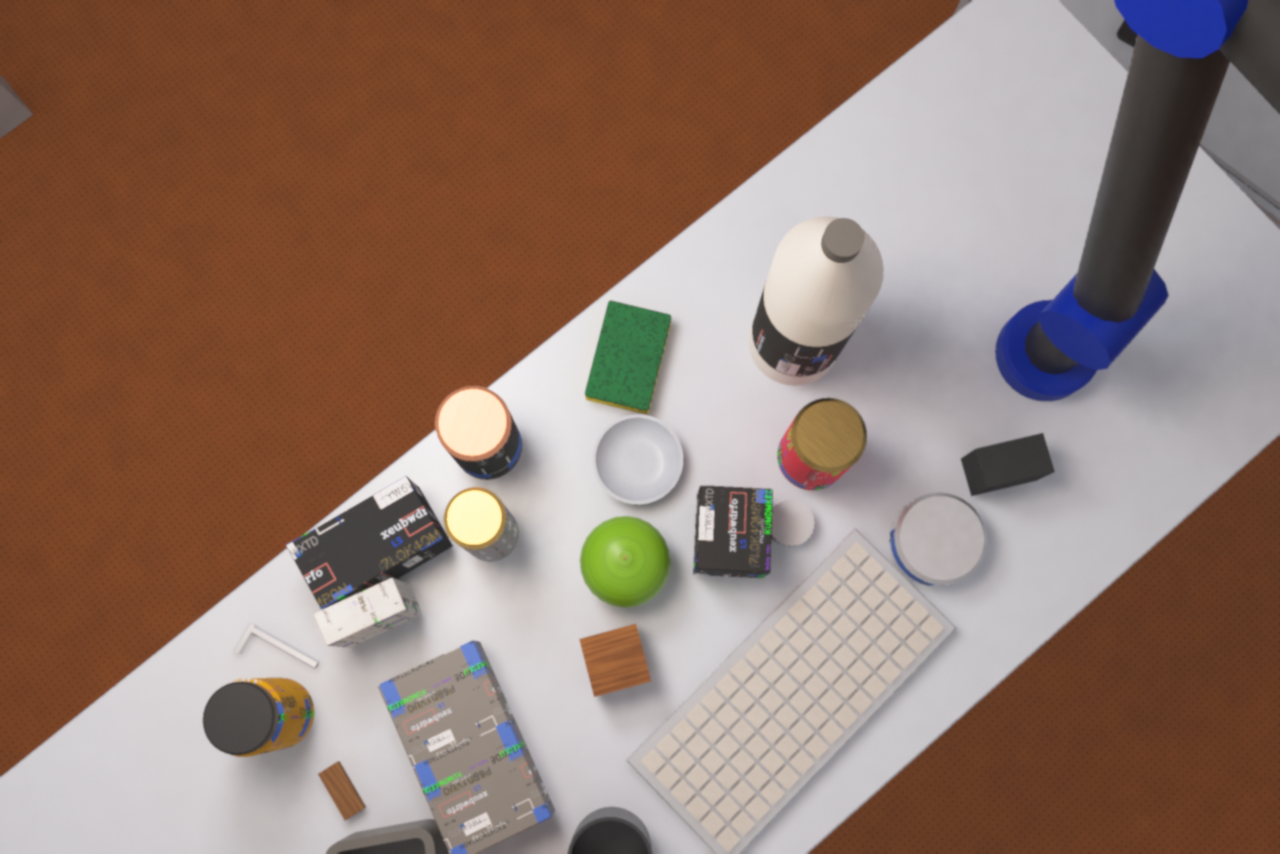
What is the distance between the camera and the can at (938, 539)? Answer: 4.0 ft.
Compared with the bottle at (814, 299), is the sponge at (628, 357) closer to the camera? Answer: No.
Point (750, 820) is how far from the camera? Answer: 3.9 ft.
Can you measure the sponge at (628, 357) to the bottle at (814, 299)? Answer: 0.9 ft.
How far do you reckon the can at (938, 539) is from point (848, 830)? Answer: 3.3 ft.
